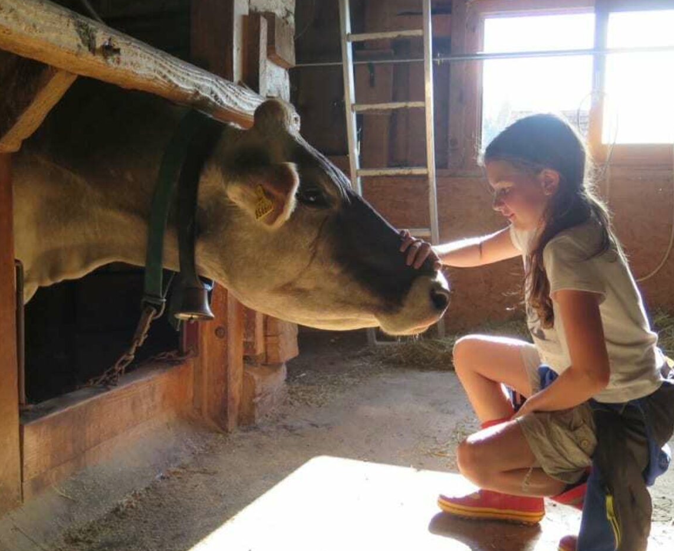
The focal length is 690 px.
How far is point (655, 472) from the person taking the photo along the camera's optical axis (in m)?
1.83

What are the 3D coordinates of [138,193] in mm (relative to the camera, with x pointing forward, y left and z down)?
(1808, 517, -215)

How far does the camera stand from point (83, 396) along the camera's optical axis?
93.7 inches

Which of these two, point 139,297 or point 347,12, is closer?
point 139,297

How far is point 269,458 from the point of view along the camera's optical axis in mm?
2868

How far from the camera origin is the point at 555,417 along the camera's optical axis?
6.01ft

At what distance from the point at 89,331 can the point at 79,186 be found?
201cm

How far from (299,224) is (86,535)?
121cm

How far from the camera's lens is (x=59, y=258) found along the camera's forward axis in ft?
6.69

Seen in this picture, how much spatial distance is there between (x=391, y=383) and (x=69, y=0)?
2.92 metres

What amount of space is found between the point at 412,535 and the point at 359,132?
186 inches

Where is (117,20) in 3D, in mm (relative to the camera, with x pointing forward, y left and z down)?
(3142, 996, -1152)

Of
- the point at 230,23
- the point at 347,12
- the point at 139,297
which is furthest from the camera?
the point at 347,12

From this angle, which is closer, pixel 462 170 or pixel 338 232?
pixel 338 232

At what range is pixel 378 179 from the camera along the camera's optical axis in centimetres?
586

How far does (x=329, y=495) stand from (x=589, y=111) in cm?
438

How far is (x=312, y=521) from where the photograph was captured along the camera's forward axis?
2.24 m

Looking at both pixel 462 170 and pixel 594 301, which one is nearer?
pixel 594 301

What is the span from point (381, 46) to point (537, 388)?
4.76 meters

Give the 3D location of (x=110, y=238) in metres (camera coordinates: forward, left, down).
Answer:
(1.93, 0.63, -0.10)

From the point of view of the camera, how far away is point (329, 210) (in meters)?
1.77

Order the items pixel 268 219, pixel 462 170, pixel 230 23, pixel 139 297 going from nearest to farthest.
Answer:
pixel 268 219
pixel 230 23
pixel 139 297
pixel 462 170

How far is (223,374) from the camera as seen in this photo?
10.3ft
